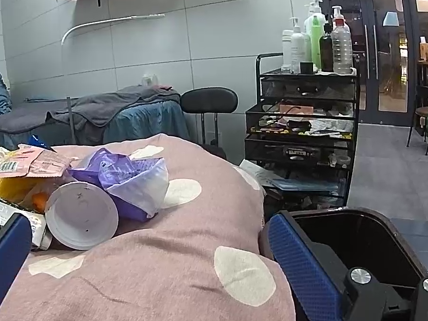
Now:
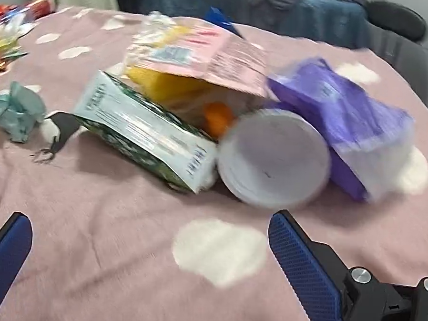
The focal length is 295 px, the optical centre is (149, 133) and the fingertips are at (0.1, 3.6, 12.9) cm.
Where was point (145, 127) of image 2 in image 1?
out of view
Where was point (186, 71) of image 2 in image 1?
[15, 174]
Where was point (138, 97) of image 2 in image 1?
out of view
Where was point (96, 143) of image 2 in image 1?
out of view
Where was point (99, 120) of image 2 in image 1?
out of view
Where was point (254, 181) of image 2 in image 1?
[77, 235]
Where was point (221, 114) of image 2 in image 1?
[42, 197]
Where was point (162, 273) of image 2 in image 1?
[24, 278]
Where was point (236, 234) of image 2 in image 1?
[68, 260]
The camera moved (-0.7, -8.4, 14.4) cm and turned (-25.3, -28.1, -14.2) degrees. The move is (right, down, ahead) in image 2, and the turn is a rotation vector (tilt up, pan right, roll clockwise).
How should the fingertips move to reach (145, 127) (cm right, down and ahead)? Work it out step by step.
In image 1: out of view, so can't triangulate
Depth by eye ≈ 23.4 cm
Right of the camera = (x − centre x) × depth ÷ focal length = (145 − 149) × 23.4 ÷ 295 = -0.3 cm
Down from the camera = (y − centre y) × depth ÷ focal length = (127 − 133) × 23.4 ÷ 295 = -0.5 cm
Offset = (right, down, depth) − fingertips = (-0.3, -0.5, 23.4) − (0.1, 3.6, 12.9) = (-0.4, -4.1, 10.5) cm
Between the fingers? no
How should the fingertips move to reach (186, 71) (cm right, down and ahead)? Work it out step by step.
In image 1: (15, 174)
Lens distortion: too large to triangulate
Depth by eye ≈ 22.8 cm
Right of the camera = (x − centre x) × depth ÷ focal length = (186 − 149) × 22.8 ÷ 295 = 2.9 cm
Down from the camera = (y − centre y) × depth ÷ focal length = (71 − 133) × 22.8 ÷ 295 = -4.8 cm
Offset = (right, down, depth) − fingertips = (2.9, -4.8, 22.8) − (0.1, 3.6, 12.9) = (2.8, -8.4, 9.9) cm
Between the fingers? no
